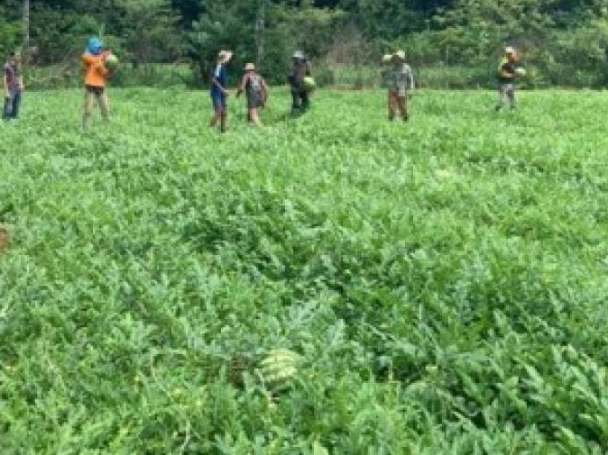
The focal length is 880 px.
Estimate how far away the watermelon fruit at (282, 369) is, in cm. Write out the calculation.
Opposite edges: (256, 369), (300, 369)
True span ≈ 19.2 cm
Apparent span = 300 - 256 = 44 px
Distance from the camera = focal length * true span / apparent span = 880 * 19.2 / 44 = 384.0 cm
